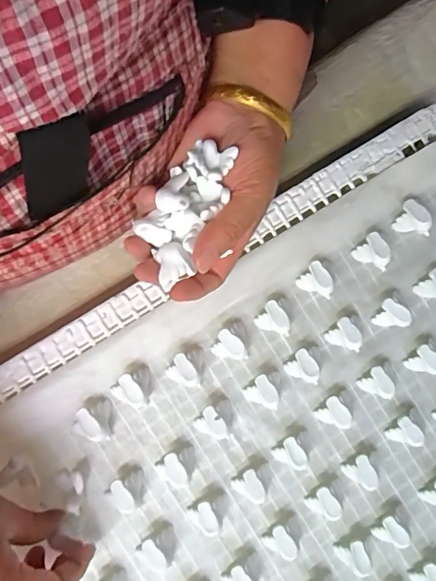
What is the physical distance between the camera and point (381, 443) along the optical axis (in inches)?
13.75

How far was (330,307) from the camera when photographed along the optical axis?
1.159 ft

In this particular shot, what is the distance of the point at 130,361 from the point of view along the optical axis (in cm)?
33.7

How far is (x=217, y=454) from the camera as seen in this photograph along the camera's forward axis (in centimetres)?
34.4

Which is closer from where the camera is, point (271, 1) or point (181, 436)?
point (271, 1)

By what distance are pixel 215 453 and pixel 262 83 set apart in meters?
0.273

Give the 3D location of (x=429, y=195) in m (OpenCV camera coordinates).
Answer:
(0.176, -0.078, 0.360)

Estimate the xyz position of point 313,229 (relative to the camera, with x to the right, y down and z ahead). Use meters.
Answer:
(0.076, -0.048, 0.349)

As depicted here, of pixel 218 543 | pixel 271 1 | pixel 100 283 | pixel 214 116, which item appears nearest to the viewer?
pixel 271 1

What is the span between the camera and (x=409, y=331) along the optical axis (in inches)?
13.84

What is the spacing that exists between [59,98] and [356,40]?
1.181 feet

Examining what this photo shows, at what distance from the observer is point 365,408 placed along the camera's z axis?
35.1cm

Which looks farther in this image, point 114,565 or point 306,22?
point 114,565

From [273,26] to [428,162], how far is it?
0.570 feet

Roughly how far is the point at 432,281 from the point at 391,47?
258mm

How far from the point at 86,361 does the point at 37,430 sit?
2.43 inches

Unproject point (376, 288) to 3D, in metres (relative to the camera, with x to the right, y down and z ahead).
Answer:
(0.130, -0.002, 0.356)

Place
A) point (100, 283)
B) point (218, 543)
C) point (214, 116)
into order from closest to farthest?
1. point (214, 116)
2. point (218, 543)
3. point (100, 283)

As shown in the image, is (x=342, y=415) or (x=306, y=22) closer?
(x=306, y=22)

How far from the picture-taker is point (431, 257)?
353mm

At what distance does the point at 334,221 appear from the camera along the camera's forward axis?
35.2cm

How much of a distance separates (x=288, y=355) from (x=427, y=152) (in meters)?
0.207

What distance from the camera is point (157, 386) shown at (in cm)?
34.2
